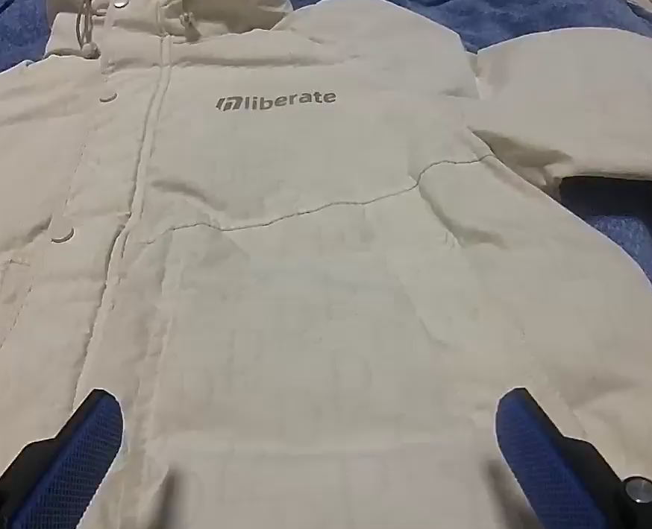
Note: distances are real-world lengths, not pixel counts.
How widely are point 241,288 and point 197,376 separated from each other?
5.0 centimetres

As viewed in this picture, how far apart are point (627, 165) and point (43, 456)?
0.29 meters

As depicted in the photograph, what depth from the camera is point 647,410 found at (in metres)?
0.13

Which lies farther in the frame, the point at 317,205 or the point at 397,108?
the point at 397,108

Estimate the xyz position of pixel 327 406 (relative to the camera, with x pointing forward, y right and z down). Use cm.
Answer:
(15.4, 0.1, 4.9)

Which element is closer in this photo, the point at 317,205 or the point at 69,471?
the point at 69,471

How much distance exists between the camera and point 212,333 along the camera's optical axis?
181 mm

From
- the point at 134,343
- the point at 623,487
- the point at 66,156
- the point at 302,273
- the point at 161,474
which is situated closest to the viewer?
the point at 623,487

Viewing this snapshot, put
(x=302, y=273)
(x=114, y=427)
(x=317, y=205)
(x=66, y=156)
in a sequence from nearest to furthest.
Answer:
(x=114, y=427) < (x=302, y=273) < (x=317, y=205) < (x=66, y=156)

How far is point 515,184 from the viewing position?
23.7cm

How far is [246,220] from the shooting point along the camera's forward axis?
0.785ft

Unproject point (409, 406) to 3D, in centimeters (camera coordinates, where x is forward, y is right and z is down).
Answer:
(15.0, 2.9, 4.8)

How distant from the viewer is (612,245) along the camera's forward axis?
19.1cm

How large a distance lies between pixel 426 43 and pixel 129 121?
0.24m

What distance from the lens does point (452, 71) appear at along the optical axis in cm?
32.0

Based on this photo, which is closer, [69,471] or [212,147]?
[69,471]

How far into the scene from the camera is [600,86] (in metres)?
0.26

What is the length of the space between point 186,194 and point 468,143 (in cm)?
16.5

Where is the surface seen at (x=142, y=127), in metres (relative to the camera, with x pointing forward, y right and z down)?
(0.297, -0.129, -0.097)

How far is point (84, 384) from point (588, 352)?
0.649 ft

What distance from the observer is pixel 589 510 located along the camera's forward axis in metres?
0.06

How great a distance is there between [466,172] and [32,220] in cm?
26.5

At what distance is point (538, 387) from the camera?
0.483ft
